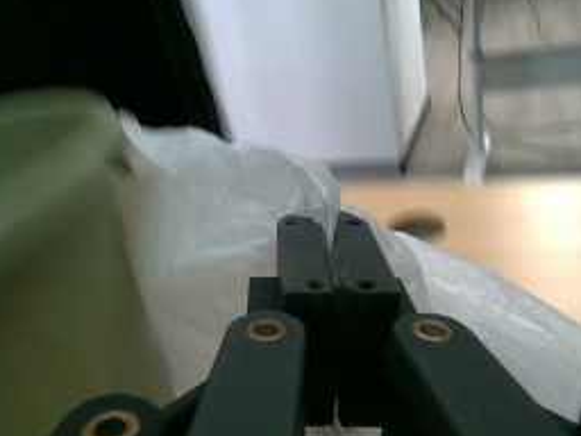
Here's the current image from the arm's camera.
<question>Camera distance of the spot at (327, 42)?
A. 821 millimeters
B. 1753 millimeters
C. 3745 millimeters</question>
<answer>B</answer>
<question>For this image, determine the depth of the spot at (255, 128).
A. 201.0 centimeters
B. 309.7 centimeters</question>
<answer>A</answer>
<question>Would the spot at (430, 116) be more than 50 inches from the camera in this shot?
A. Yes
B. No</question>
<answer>A</answer>
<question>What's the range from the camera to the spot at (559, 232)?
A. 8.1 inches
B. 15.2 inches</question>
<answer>B</answer>
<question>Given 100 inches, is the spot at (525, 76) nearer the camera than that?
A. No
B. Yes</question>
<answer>B</answer>
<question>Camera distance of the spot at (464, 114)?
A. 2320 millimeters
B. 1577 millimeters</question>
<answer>A</answer>
